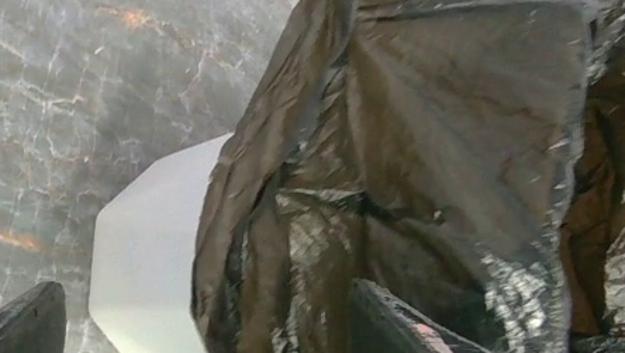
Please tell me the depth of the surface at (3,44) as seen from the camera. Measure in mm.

around 335 millimetres

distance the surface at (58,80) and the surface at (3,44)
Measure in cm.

around 3.8 centimetres

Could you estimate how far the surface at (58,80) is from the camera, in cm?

around 35.9 centimetres

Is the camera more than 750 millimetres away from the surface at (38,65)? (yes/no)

no

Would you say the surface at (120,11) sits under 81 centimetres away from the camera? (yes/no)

yes

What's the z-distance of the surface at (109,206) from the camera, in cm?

around 36.9 centimetres

